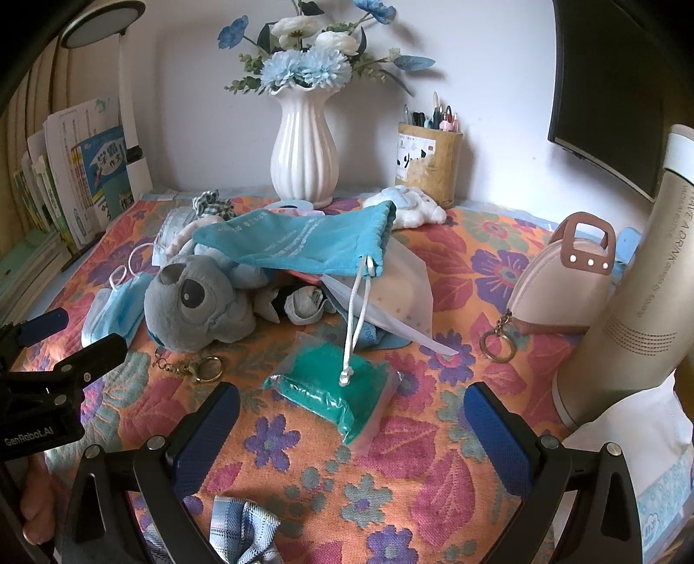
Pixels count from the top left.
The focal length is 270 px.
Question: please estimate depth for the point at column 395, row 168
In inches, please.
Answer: I'd say 15.7 inches.

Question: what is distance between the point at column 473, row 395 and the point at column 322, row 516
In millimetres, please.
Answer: That's roughly 91 millimetres.

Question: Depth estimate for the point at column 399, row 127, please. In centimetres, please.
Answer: About 31.4 centimetres.

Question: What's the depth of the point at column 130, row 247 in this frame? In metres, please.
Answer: 0.286 metres or so.

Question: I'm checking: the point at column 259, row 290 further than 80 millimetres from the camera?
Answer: yes

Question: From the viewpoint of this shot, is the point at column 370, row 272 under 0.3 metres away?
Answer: yes

